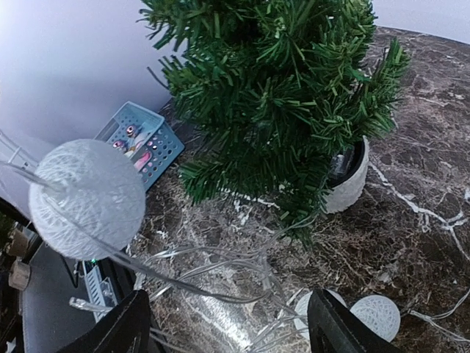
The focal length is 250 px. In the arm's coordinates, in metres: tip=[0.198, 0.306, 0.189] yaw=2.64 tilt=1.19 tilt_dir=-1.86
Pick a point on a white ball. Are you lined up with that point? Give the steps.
White ball: pixel (101, 204)
Spot straight below the gripper: (313, 327)
Error right in the picture: about -0.017 m
Error up in the picture: about 0.021 m
Picture right, in the arm's axes = (cos(yaw), sin(yaw)) = (cos(2.64), sin(2.64)) = (-0.877, 0.481)
Picture up, in the arm's axes = (-sin(yaw), cos(yaw)) = (-0.481, -0.877)
Move = error right * picture right + error up * picture up = -0.017 * (-0.877, 0.481) + 0.021 * (-0.481, -0.877) = (0.005, -0.027) m
New position = tip + move = (0.198, 0.306) + (0.005, -0.027) = (0.203, 0.279) m
Distance to move = sqrt(0.005^2 + (-0.027)^2) = 0.027 m
Lined up (within 0.02 m)? 0.027 >= 0.02, so no
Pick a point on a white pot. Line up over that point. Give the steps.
White pot: pixel (345, 194)
Spot straight below the gripper: (313, 327)
Error right in the picture: about 0.062 m
Error up in the picture: about 0.117 m
Picture right, in the arm's axes = (cos(yaw), sin(yaw)) = (cos(2.64), sin(2.64)) = (-0.877, 0.481)
Picture up, in the arm's axes = (-sin(yaw), cos(yaw)) = (-0.481, -0.877)
Move = error right * picture right + error up * picture up = 0.062 * (-0.877, 0.481) + 0.117 * (-0.481, -0.877) = (-0.111, -0.073) m
New position = tip + move = (0.198, 0.306) + (-0.111, -0.073) = (0.087, 0.233) m
Distance to move = sqrt((-0.111)^2 + (-0.073)^2) = 0.133 m
Lined up already (within 0.02 m)? 0.133 >= 0.02, so no
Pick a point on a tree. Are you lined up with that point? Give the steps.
Tree: pixel (269, 77)
Spot straight below the gripper: (313, 327)
Error right in the picture: about 0.040 m, ignoring height (the point only appears left of the landing spot because of the viewpoint)
Error up in the picture: about 0.089 m
Picture right, in the arm's axes = (cos(yaw), sin(yaw)) = (cos(2.64), sin(2.64)) = (-0.877, 0.481)
Picture up, in the arm's axes = (-sin(yaw), cos(yaw)) = (-0.481, -0.877)
Move = error right * picture right + error up * picture up = 0.040 * (-0.877, 0.481) + 0.089 * (-0.481, -0.877) = (-0.078, -0.059) m
New position = tip + move = (0.198, 0.306) + (-0.078, -0.059) = (0.120, 0.247) m
Distance to move = sqrt((-0.078)^2 + (-0.059)^2) = 0.098 m
Lined up (within 0.02 m)? 0.098 >= 0.02, so no
